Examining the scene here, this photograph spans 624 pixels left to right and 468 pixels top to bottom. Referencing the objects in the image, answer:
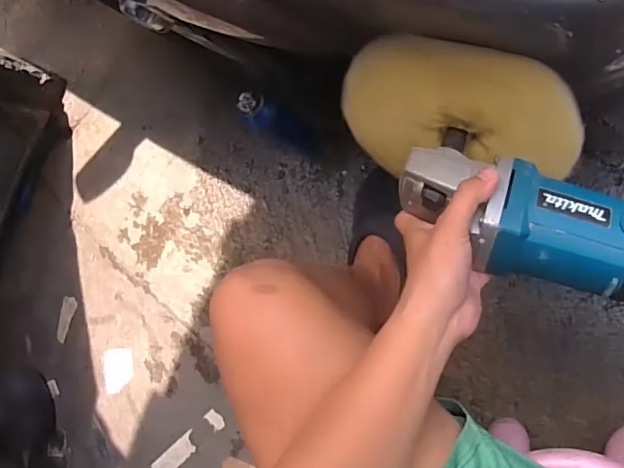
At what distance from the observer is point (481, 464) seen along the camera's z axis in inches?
17.86

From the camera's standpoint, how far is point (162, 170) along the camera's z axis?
116.3 cm

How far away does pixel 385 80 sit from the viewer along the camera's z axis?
0.499 metres

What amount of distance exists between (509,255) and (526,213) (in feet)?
0.124

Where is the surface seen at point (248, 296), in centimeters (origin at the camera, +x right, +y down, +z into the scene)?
(-5.3, 5.1, 46.0)

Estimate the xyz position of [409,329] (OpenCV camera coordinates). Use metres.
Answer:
(0.072, 0.071, 0.406)

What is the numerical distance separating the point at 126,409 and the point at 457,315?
38.97 inches

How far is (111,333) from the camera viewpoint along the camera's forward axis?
47.34 inches

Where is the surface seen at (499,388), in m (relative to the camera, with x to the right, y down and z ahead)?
(0.298, 0.247, 0.831)

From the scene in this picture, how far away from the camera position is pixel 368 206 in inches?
36.61

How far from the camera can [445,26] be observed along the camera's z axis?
0.424m

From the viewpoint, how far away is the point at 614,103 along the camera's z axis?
2.573 ft

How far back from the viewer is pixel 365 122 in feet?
1.790

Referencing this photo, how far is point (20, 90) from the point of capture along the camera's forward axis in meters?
1.218

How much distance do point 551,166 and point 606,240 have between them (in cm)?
10.7
